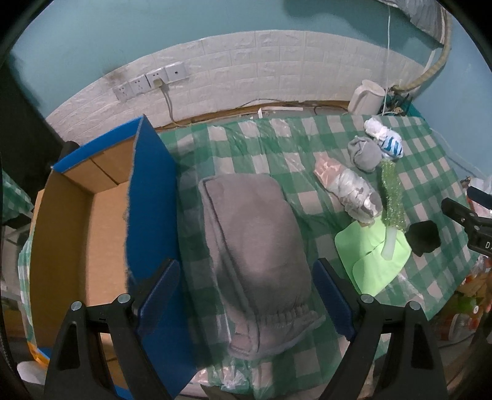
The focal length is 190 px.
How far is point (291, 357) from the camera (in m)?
0.163
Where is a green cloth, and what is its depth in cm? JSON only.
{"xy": [359, 245], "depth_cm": 21.5}
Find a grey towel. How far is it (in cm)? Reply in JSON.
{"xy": [260, 268], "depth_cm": 16.4}
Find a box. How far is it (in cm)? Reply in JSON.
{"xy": [105, 218], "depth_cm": 26.7}
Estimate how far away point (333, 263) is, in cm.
21.9
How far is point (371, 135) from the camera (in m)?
0.274
